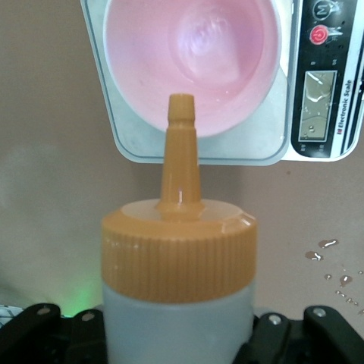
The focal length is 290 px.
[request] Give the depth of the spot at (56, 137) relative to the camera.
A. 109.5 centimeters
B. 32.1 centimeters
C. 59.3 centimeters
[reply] B
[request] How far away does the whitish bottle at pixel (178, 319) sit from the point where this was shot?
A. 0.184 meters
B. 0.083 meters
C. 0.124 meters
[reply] B
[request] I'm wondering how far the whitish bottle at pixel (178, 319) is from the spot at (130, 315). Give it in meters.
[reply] 0.015 meters
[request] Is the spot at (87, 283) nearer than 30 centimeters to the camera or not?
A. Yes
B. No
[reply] B
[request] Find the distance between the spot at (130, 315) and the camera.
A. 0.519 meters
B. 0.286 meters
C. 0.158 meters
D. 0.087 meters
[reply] D
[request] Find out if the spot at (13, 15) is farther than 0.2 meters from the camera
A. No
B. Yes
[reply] B
